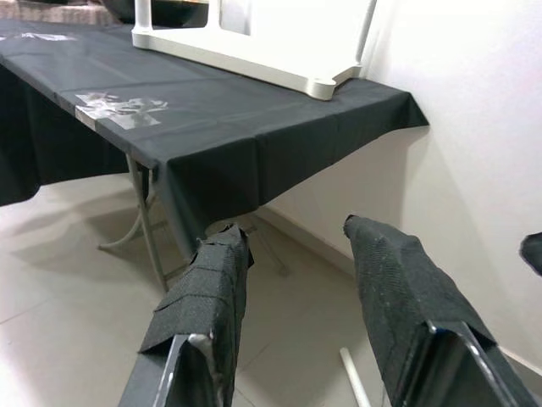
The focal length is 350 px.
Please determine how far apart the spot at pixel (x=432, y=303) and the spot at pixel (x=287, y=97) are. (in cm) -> Roughly 68.9 cm.
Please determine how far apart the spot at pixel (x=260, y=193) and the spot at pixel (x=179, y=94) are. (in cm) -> Roughly 23.9 cm.
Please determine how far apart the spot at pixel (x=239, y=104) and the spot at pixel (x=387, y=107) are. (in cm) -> Roughly 40.6 cm.
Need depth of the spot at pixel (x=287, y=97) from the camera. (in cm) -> Roughly 70.9 cm.
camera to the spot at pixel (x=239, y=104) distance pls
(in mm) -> Roughly 597 mm.
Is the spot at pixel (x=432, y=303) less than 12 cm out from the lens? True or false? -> True.
